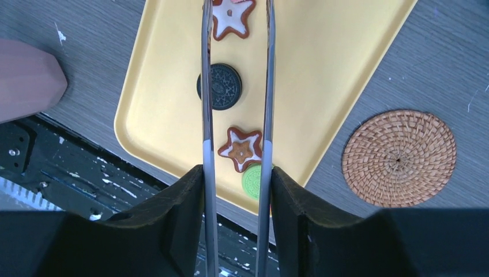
From which side should air be blown at the woven coaster at [399, 154] to move it away from the photo's middle, right or left?
Answer: left
With 12 o'clock as straight ahead, which is closer to the direction of the woven coaster at [399, 154] for a viewer at the camera looking where it looks: 3 o'clock or 9 o'clock?
Answer: 3 o'clock
